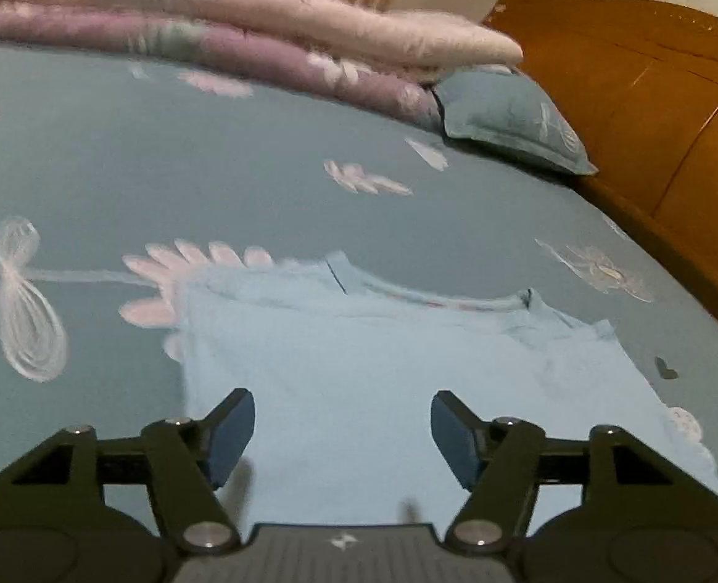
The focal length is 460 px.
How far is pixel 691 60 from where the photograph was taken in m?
0.820

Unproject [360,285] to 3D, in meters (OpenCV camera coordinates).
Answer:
(0.001, -0.004, 0.331)

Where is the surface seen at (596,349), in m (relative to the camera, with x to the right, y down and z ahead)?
(0.219, 0.053, 0.380)

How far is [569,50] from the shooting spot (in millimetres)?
1177

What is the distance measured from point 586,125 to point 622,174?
20.0 cm

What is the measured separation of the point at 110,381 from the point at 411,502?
0.492ft

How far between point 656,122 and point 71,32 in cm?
130.5

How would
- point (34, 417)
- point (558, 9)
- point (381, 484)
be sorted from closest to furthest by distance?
point (34, 417) < point (381, 484) < point (558, 9)

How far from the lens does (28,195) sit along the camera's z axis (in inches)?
10.78

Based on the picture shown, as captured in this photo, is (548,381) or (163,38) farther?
(163,38)

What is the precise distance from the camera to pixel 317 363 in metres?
0.249

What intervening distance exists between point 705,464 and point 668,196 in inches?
29.74

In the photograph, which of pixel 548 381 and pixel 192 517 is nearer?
pixel 192 517

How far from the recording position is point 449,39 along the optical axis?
3.076 ft

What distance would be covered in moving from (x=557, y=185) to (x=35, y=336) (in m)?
1.100

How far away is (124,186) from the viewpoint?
0.334 metres

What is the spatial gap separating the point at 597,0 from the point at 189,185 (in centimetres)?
147.6

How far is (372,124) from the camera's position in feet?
2.731

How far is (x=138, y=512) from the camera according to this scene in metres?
0.138

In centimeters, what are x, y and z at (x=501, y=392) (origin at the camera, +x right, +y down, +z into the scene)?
(9.4, 6.6, 28.6)

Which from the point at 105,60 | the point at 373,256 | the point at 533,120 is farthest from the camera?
the point at 533,120

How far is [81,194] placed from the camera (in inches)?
11.89

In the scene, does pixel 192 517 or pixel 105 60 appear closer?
pixel 192 517
